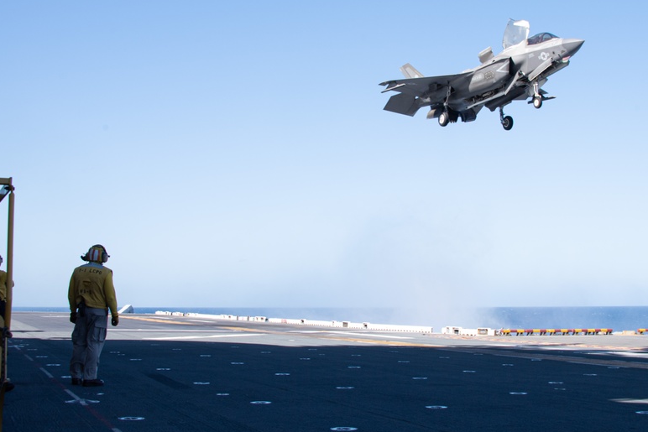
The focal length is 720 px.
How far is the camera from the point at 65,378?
12735mm

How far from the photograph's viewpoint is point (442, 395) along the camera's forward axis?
37.3 feet

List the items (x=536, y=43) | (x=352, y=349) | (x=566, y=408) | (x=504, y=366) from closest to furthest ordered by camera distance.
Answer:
(x=566, y=408), (x=504, y=366), (x=352, y=349), (x=536, y=43)

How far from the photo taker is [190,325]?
40.8 meters

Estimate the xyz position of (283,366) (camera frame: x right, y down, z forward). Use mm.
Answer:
(-876, 3236, 15622)

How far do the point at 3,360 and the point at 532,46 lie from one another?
2394 centimetres

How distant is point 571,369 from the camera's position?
16.3 m

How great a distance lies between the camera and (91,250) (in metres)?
12.1

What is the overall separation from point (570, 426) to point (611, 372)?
7560 millimetres

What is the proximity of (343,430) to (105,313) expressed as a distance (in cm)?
554

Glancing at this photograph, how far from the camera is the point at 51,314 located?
200 ft

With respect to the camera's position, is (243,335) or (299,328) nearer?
(243,335)

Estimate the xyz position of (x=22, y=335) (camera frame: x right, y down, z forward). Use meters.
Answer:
(-11.15, 4.40, 26.62)

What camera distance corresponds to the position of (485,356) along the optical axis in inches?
790

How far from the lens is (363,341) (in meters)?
26.7

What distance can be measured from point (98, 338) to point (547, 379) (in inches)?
329

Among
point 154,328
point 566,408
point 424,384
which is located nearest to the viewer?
point 566,408

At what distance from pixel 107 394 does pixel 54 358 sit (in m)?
6.76

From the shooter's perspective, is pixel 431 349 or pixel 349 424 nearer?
pixel 349 424

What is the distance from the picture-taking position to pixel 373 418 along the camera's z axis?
29.9ft

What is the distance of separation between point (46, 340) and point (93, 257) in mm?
13223

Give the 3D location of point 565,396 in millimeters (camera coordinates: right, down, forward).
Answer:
(3771, 2817, 11514)

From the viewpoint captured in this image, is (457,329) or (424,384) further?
(457,329)
